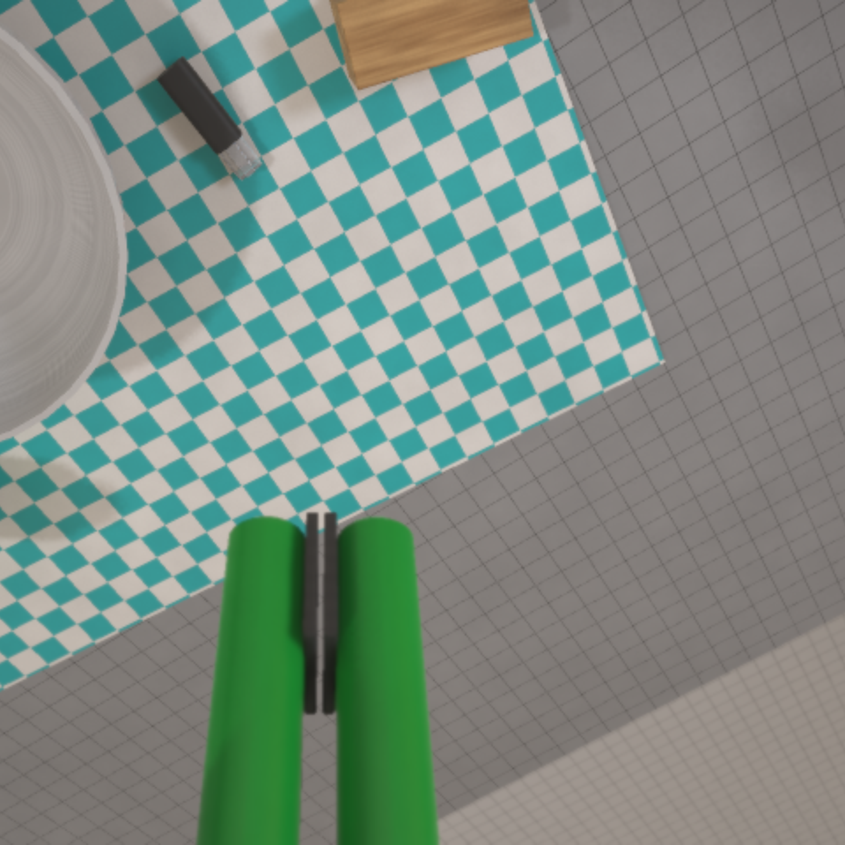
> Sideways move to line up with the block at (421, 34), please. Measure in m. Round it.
Right: 0.04 meters.
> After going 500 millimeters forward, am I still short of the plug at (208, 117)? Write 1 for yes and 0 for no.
0
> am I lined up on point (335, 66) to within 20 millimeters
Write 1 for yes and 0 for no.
0
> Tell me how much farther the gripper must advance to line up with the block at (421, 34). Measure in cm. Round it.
27 centimeters.
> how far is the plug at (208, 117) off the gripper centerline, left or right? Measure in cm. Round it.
Left: 5 centimeters.
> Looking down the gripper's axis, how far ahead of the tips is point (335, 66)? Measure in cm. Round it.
30 centimeters.
